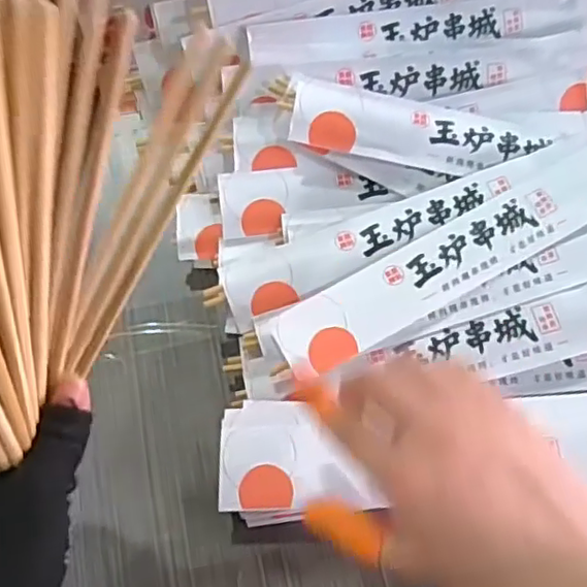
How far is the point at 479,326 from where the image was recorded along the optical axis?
401 millimetres

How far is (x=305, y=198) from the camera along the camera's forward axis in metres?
0.43

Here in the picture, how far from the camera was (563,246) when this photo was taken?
0.41 metres

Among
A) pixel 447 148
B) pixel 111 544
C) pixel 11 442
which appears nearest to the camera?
pixel 11 442

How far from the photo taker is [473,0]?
1.452ft

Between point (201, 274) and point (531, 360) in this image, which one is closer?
point (531, 360)

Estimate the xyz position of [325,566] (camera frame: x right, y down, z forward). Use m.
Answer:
(0.018, 0.155, 0.371)

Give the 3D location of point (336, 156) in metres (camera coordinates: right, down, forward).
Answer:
(0.029, -0.092, 0.419)

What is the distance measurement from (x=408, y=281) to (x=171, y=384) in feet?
0.54

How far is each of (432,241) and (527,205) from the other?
6.6cm

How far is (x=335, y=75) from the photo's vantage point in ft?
1.41

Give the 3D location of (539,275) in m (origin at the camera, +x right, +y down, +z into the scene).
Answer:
(0.156, -0.012, 0.404)

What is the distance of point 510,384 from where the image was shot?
40.6cm

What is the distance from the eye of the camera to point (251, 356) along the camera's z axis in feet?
1.32

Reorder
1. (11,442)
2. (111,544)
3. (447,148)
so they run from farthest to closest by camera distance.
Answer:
1. (447,148)
2. (111,544)
3. (11,442)

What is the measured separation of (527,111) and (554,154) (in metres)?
0.04

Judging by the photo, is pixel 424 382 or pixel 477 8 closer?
pixel 424 382

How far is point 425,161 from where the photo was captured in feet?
1.38

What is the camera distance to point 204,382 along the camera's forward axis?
0.41 m

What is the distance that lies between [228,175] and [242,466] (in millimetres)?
188

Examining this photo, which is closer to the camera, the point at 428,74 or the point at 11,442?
the point at 11,442

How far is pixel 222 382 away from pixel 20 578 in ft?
0.57

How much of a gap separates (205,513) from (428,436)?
16.4 cm
